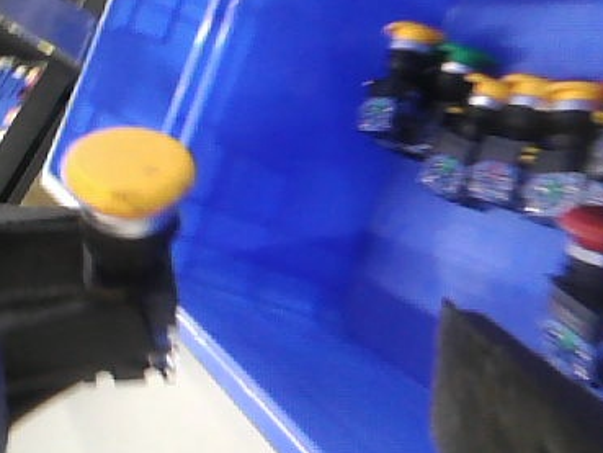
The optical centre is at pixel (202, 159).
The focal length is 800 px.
Prompt: Along the camera's axes (x right, y down, z forward), how many cm is the yellow button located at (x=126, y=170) from the gripper's fingertips in x, in y, and in z? Make each value positive if it lies on that axis's positive side of the fingertips.
Response: (-2.4, -2.9, 11.0)

